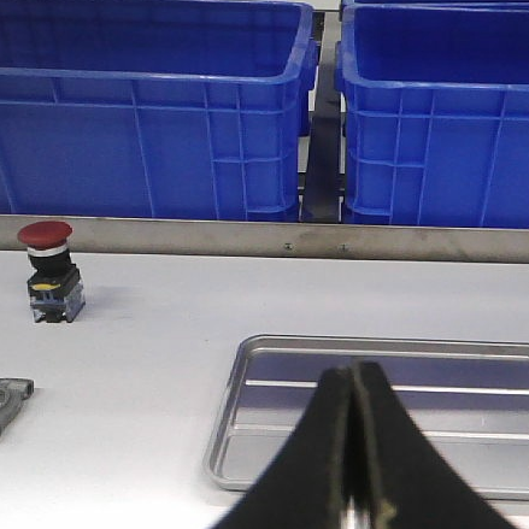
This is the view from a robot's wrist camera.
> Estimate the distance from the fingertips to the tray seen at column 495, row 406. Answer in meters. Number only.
0.312
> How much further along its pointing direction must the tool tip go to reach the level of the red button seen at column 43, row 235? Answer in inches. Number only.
13.1
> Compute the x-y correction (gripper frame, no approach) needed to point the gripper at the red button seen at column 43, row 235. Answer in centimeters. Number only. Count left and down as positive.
[+23.2, +8.0]
